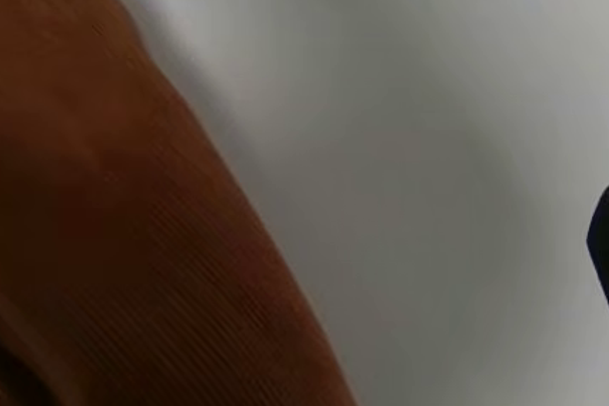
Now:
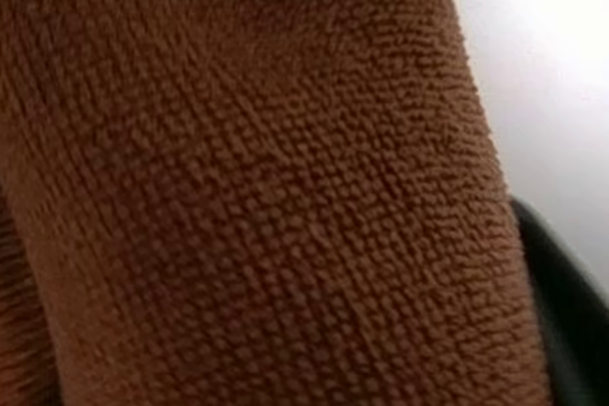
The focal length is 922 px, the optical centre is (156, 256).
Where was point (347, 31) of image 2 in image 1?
[189, 190]
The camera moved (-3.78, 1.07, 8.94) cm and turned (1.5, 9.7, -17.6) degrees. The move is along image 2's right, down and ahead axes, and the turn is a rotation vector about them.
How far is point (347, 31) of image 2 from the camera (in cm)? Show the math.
Match in image 1: (189, 190)
Lens distortion: small
Corrected for the turn = (189, 190) rotated by (-1.5, -9.7, 17.6) degrees = (50, 203)
Shift in x = 50 - 347 = -297 px
Pixels from centre = 50 - 156 = -106 px
Depth = (focal length * move right - pixels from centre * move ahead) / shift = (922 * (-3.78) - (-106) * 8.94) / (-297) = (-3485.16 - (-947.64)) / (-297) = -2537.52 / (-297) = 8.5 cm
